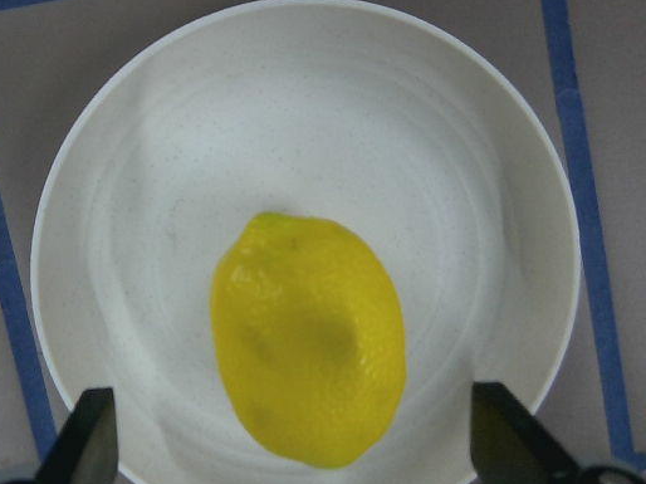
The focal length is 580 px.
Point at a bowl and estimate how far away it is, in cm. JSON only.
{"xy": [339, 111], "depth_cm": 22.4}
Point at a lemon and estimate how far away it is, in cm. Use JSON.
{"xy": [307, 318], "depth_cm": 17.2}
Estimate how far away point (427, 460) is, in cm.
22.7
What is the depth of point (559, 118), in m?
0.231
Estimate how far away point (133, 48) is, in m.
0.226
